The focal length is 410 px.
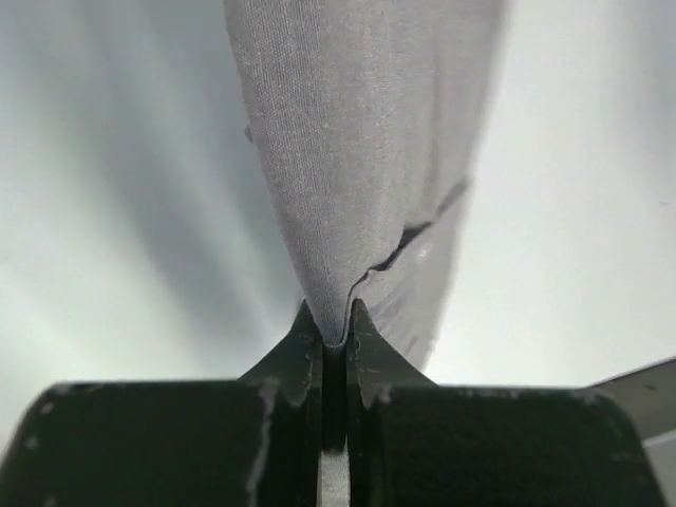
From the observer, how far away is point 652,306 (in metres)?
0.384

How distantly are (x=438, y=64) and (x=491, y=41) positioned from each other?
0.040 metres

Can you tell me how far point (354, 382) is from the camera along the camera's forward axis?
0.246ft

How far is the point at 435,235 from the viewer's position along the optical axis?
12.29 inches

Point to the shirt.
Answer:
(359, 127)

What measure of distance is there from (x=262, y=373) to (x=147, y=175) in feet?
0.755

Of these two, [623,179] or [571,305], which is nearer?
[623,179]

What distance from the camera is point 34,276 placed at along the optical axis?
28.8 centimetres

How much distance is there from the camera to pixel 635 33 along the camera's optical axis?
0.890ft

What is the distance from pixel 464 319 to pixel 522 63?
0.665ft

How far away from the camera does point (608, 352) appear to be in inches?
15.93

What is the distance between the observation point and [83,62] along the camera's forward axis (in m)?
0.237

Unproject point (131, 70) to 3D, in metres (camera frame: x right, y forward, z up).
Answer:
(-0.121, 0.242, 0.104)

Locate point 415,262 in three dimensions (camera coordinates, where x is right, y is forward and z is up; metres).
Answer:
(0.057, 0.314, -0.010)

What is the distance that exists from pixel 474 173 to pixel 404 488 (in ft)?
0.967

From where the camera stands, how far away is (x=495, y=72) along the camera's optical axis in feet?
0.888

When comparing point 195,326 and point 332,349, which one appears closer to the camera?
point 332,349
